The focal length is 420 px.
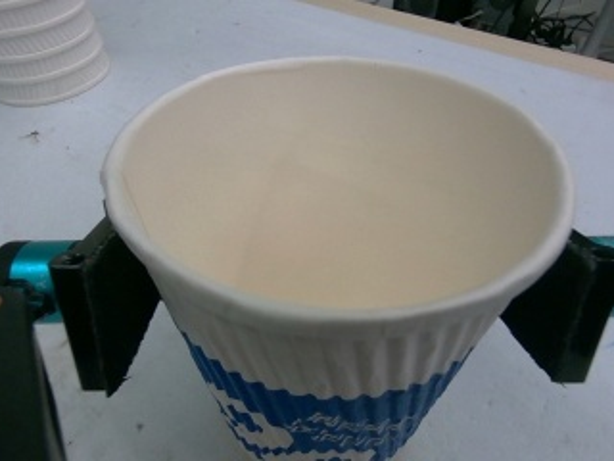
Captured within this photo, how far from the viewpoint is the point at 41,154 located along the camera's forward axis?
0.22 metres

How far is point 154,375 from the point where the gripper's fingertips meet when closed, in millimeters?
74

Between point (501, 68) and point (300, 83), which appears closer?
point (300, 83)

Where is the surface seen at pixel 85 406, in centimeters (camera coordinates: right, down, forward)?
(-7.3, 5.8, 13.2)

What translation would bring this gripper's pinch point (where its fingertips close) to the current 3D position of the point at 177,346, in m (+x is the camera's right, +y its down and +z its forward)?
(-0.049, 0.033, 0.034)

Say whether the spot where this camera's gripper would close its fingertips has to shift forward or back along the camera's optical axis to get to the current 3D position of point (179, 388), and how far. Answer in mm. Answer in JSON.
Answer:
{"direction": "forward", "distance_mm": 24}

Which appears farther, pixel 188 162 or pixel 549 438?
pixel 549 438

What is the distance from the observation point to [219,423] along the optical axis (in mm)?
129

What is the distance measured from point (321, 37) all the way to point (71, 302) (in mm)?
294

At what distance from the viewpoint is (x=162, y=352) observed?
14.5 cm

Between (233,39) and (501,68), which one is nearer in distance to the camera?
(501,68)

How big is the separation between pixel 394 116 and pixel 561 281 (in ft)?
0.16

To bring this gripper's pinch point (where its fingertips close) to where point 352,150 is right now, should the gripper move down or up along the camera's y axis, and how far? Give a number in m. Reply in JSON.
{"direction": "up", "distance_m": 0.028}

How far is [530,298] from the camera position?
0.289 feet

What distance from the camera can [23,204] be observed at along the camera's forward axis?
196 mm

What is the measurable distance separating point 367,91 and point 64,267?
0.243 ft

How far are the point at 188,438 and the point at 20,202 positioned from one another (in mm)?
149

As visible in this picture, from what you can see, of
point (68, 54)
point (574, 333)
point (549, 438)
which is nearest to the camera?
point (574, 333)

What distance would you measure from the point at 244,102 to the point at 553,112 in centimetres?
21.3

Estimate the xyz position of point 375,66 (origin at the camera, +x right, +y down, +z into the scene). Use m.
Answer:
(0.016, -0.038, 0.097)

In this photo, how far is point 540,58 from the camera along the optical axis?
282 millimetres

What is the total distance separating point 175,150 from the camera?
88 millimetres

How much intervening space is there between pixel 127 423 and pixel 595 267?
5.20 inches

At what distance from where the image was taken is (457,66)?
277 millimetres

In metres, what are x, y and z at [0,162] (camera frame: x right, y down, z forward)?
(-0.169, -0.038, 0.219)

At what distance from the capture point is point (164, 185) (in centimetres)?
8.5

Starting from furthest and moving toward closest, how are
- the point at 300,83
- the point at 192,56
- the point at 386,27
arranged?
the point at 386,27 > the point at 192,56 > the point at 300,83
